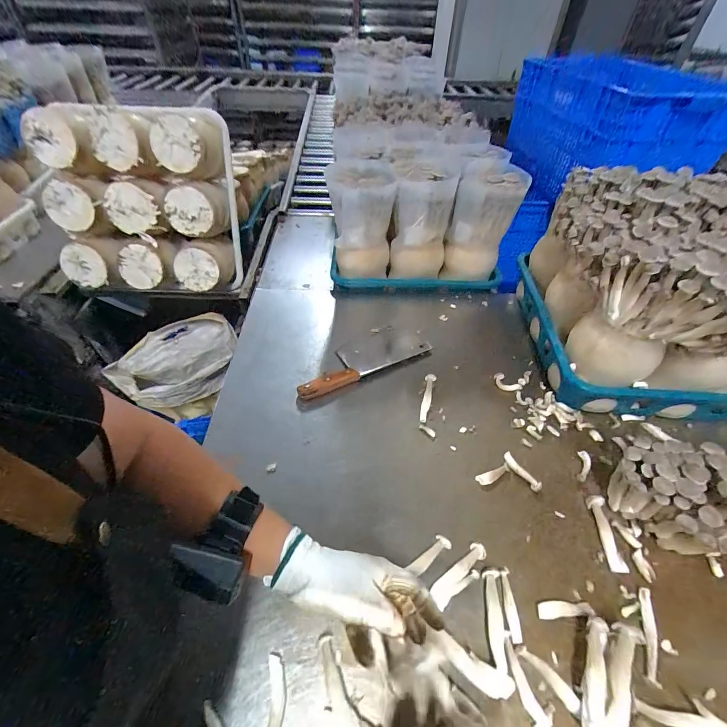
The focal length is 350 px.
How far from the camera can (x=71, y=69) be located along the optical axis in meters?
1.291

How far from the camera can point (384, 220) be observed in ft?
2.496

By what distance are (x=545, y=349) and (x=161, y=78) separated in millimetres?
2354

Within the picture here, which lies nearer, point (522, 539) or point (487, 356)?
point (522, 539)

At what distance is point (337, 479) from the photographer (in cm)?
54.9

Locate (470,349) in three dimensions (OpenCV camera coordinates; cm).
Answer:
(23.5, -3.0, 75.8)

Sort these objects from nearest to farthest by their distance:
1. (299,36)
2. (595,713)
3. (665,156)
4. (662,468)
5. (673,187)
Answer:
1. (595,713)
2. (662,468)
3. (673,187)
4. (665,156)
5. (299,36)

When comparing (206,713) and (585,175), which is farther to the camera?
(585,175)

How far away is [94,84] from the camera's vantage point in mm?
1317

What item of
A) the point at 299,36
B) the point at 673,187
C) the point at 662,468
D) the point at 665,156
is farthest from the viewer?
the point at 299,36

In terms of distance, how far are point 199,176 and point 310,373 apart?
58.3 centimetres

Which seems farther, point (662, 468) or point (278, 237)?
point (278, 237)

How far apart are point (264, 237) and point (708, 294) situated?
1046 mm

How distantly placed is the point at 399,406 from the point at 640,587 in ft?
1.352

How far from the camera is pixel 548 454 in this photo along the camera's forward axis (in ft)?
1.943

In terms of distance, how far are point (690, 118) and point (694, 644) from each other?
1.196 meters

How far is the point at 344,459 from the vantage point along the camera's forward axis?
574 millimetres

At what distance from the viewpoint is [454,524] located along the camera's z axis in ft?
1.643

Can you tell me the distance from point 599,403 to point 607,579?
0.290 metres

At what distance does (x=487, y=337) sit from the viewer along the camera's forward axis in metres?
0.790

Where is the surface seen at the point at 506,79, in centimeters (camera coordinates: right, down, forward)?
(84.4, -168.0, 204.4)

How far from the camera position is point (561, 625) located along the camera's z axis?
42.4cm

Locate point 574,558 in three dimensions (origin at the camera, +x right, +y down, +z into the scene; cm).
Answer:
(29.3, 27.0, 47.9)
